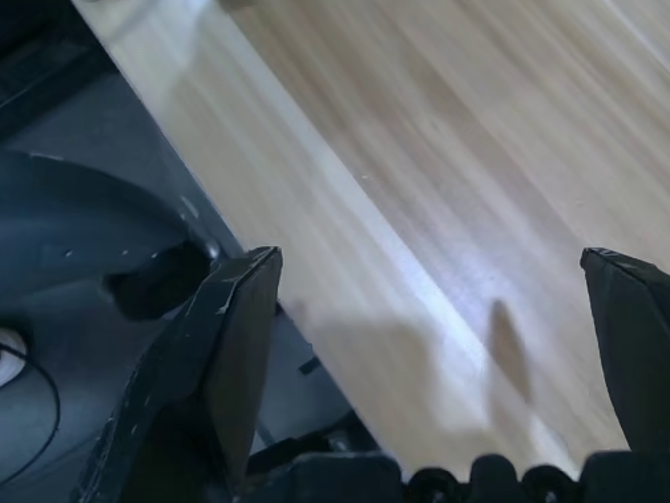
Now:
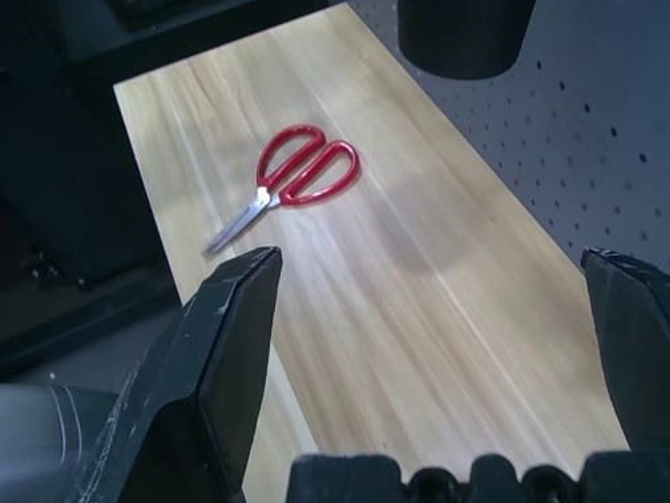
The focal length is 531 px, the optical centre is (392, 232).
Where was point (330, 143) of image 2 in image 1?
out of view
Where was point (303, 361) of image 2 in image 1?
[278, 22]
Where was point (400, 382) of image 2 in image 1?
[442, 31]
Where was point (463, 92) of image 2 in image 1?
out of view
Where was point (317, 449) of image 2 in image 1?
[329, 145]
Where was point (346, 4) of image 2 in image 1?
out of view
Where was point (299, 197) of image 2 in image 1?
out of view
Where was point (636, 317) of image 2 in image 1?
on the gripper
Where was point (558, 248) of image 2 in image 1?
out of view
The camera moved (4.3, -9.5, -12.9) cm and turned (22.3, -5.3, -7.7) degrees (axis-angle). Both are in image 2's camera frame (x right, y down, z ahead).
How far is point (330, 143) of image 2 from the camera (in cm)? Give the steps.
In image 1: out of view, so can't triangulate
Depth by eye ≈ 51.0 cm
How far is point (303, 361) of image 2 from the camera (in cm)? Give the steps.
In image 1: (278, 22)
Lens distortion: small
Without the rotation = (278, 22) rotated by (-22.3, 5.3, 7.7) degrees = (349, 231)
Disparity in y = 231 - 361 = -130 px
Pixels from centre = 231 - 232 = -1 px
Depth = (focal length * move down - pixels from centre * move ahead) / disparity = (531 * (-9.5) - (-1) * (-12.9)) / (-130) = (-5044.5 - 12.9) / (-130) = -5057.4 / (-130) = 38.9 cm
